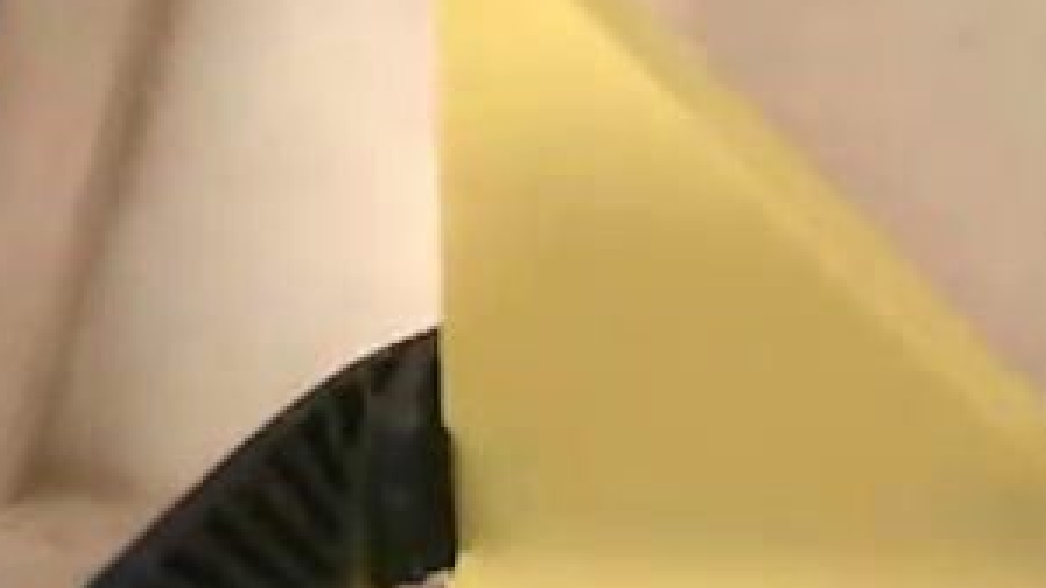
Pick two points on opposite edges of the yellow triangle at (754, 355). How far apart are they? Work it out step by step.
Physical size: about 3.8 cm
Opposite edges: (444, 360), (987, 352)
Apparent size = sqrt((987 - 444)^2 + (360 - 352)^2) = 543 px
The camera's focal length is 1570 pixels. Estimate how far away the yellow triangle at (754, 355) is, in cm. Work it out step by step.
Depth = focal length * physical size / apparent size = 1570 * 3.8 / 543 = 11.0 cm
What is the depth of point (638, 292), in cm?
10.6
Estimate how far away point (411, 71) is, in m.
0.128
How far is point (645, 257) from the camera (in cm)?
10.5
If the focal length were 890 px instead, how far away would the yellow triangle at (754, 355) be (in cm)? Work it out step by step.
Depth = focal length * physical size / apparent size = 890 * 3.8 / 543 = 6.2 cm
